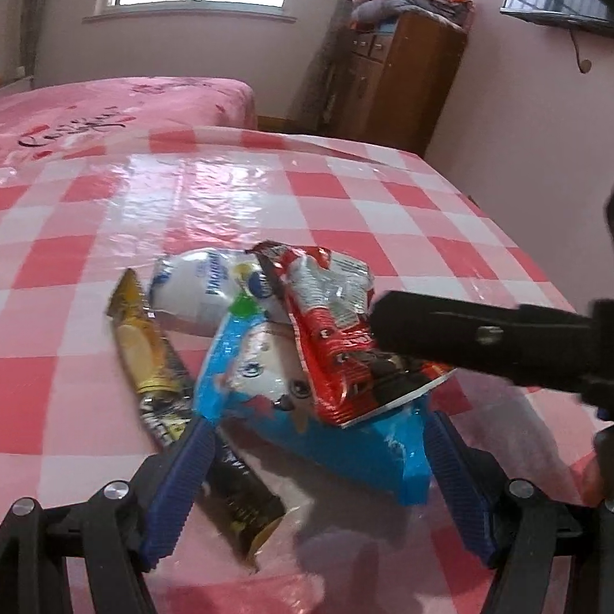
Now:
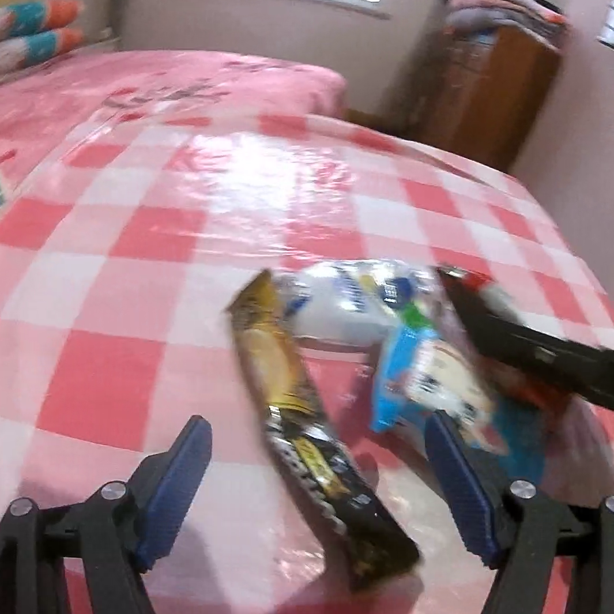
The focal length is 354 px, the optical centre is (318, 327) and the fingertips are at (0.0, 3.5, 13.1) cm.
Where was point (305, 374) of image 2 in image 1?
[171, 357]
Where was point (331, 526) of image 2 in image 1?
[200, 494]
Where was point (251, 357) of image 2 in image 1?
[123, 351]
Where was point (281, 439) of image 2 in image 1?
[153, 418]
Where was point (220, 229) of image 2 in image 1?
[106, 248]
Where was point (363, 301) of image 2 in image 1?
[219, 285]
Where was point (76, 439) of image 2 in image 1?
out of view
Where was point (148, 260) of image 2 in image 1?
[45, 286]
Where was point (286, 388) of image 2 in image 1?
[152, 372]
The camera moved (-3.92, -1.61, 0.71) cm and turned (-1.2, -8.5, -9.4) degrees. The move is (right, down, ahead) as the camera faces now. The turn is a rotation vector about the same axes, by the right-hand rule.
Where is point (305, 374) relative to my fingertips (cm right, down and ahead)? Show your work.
In image 1: (171, 357)
Lens distortion: too large to triangulate
Depth by eye ≈ 15.3 cm
Right of the camera = (x − centre x) × depth ÷ focal length = (305 − 318) × 15.3 ÷ 354 = -0.6 cm
Down from the camera = (y − centre y) × depth ÷ focal length = (374 − 327) × 15.3 ÷ 354 = 2.0 cm
Offset = (right, down, depth) − fingertips = (-0.6, 2.0, 15.3) − (0.0, 3.5, 13.1) = (-0.6, -1.5, 2.2) cm
If I closed now, would that point be between the fingertips? no
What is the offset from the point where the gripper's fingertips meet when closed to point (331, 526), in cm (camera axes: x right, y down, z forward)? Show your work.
In image 1: (200, 494)
Lens distortion: too large to triangulate
Depth by eye ≈ 11.3 cm
Right of the camera ≈ 0.5 cm
Down from the camera ≈ 7.2 cm
Offset = (right, down, depth) − fingertips = (0.5, 7.2, 11.3) − (0.0, 3.5, 13.1) = (0.5, 3.7, -1.8) cm
If I closed now, would that point be between the fingertips? no
